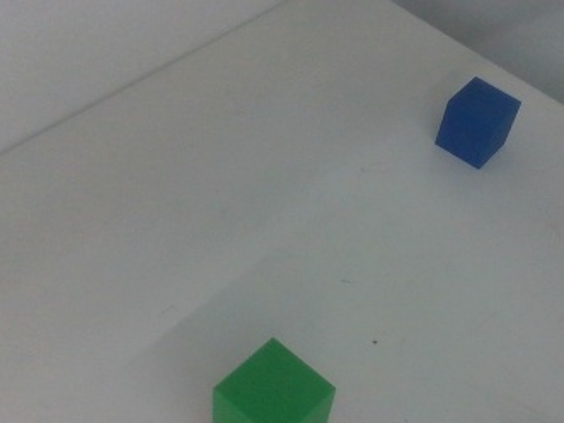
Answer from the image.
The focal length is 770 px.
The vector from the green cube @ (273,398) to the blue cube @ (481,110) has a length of 41.3 cm.
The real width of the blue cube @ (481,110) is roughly 6.3 cm.
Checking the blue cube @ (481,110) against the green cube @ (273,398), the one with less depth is the green cube.
